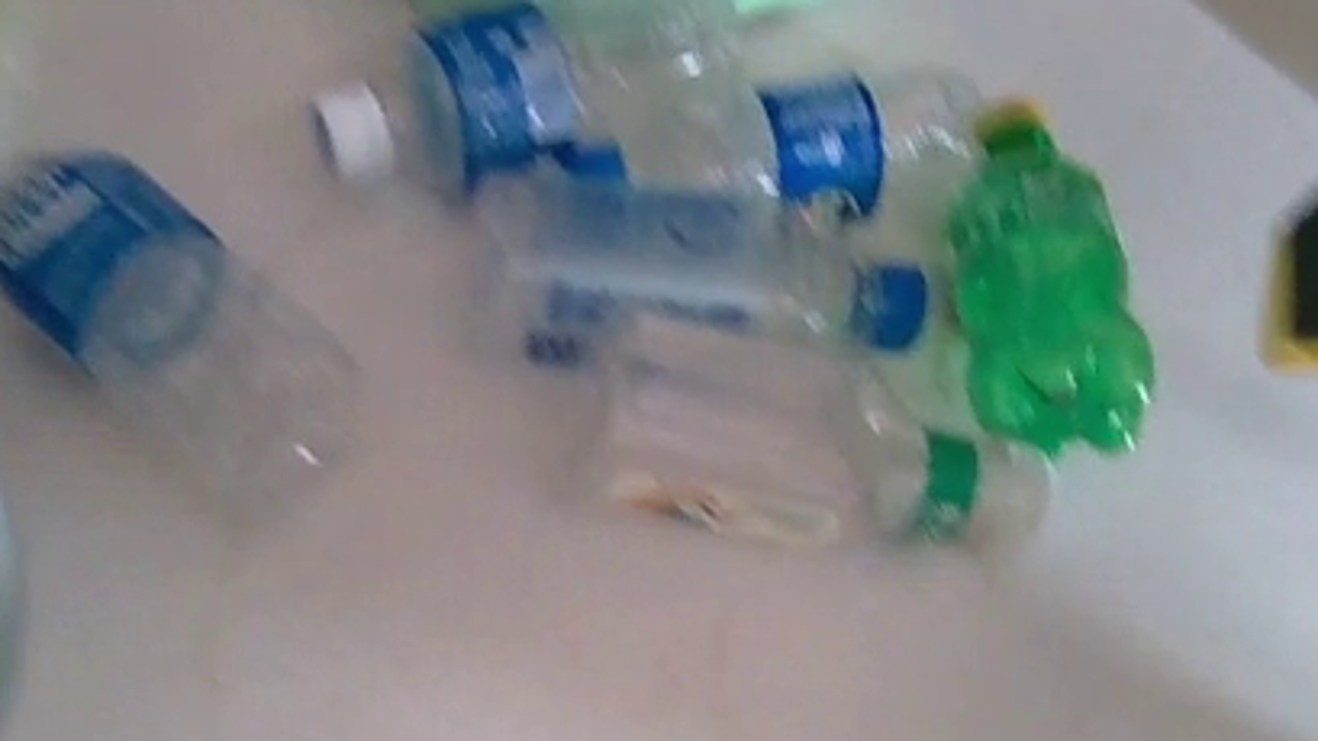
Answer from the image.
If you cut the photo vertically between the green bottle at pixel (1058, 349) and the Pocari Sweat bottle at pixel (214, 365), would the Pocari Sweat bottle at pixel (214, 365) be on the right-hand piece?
No
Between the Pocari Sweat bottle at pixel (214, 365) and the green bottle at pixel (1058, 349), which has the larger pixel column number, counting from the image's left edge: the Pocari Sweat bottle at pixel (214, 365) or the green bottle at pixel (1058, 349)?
The green bottle
